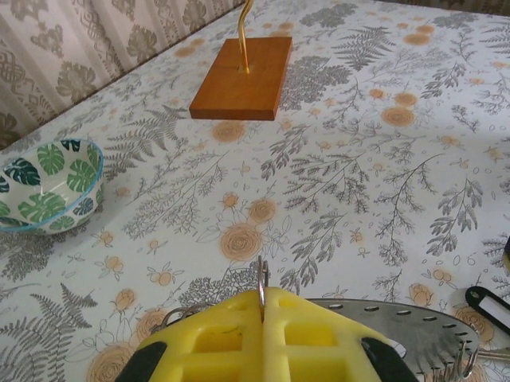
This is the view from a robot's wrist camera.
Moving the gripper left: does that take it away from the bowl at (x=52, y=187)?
No.
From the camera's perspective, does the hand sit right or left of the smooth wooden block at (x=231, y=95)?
Right.
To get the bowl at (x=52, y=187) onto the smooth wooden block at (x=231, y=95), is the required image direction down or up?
Up.
